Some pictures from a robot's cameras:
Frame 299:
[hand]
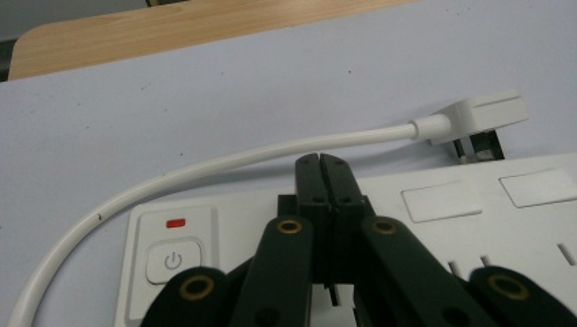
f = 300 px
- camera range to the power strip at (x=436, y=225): 11.3 centimeters
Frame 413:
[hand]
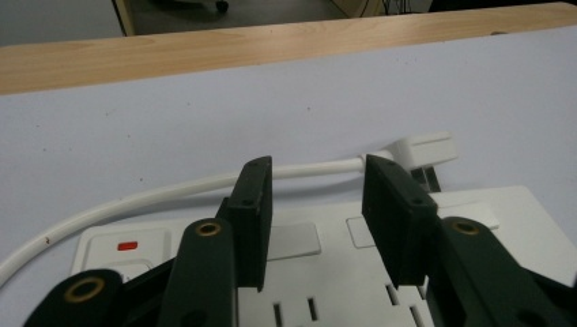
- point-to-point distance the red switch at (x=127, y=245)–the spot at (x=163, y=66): 19.1 centimeters
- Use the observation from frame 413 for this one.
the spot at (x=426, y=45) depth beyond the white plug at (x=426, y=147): 13.8 centimeters
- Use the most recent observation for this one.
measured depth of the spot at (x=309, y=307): 10.9 centimeters
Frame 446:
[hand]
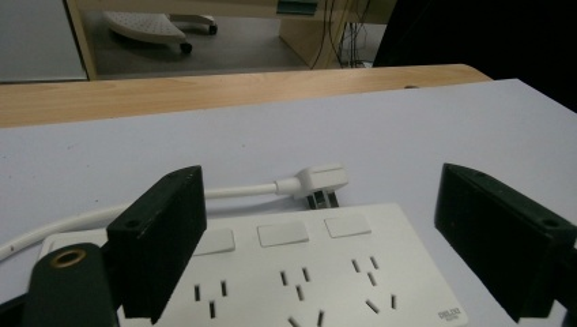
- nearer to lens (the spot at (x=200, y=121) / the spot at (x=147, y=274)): The spot at (x=147, y=274)
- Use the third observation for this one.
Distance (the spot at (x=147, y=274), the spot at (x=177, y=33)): 173.3 centimeters
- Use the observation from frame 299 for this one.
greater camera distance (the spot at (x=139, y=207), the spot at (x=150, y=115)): The spot at (x=150, y=115)
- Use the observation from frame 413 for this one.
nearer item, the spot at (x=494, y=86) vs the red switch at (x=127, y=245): The red switch at (x=127, y=245)
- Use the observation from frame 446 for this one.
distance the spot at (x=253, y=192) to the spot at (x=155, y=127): 11.8 centimeters
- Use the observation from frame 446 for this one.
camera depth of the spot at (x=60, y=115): 27.0 centimeters
